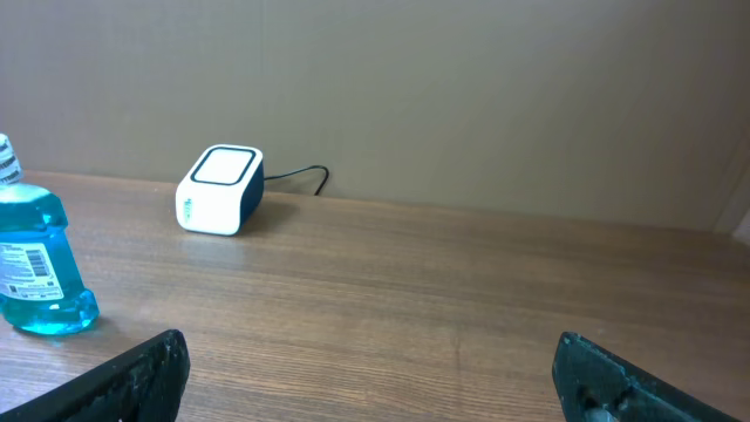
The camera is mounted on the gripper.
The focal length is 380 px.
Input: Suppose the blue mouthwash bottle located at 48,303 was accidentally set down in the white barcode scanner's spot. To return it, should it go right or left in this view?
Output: left
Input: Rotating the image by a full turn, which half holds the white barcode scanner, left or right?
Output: left
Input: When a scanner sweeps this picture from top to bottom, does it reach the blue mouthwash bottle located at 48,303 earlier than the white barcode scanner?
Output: no
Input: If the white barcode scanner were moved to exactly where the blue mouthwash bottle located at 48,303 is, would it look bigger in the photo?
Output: yes
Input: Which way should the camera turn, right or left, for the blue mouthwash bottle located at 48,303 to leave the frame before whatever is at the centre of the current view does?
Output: right
